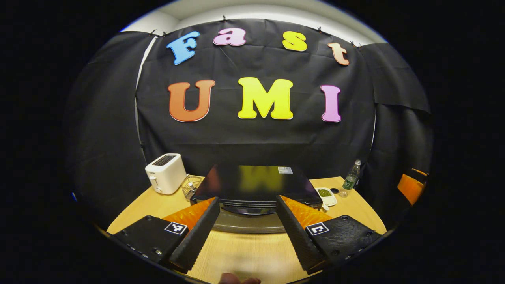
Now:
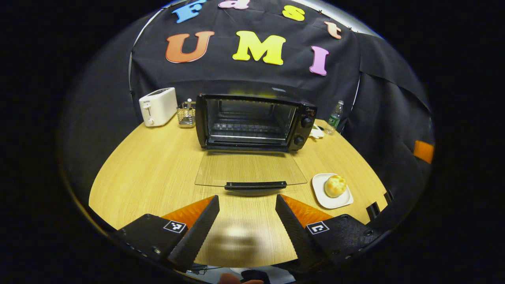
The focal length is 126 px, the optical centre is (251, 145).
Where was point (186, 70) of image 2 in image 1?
[192, 131]
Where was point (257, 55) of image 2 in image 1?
[264, 110]
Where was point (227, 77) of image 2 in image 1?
[235, 140]
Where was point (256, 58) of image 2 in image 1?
[263, 114]
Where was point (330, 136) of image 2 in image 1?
[344, 198]
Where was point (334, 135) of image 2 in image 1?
[349, 196]
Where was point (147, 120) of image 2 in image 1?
[156, 188]
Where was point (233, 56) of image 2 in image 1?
[239, 115]
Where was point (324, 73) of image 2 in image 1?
[338, 119]
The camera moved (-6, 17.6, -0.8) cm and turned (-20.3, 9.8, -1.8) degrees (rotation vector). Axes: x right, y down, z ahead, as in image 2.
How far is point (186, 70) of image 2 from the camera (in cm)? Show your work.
Same point in image 1: (192, 131)
Lens distortion: too large to triangulate
Estimated depth ≈ 52.8 cm
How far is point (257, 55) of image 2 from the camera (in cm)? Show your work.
Same point in image 1: (264, 110)
Lens distortion: too large to triangulate
Estimated depth ≈ 56.5 cm
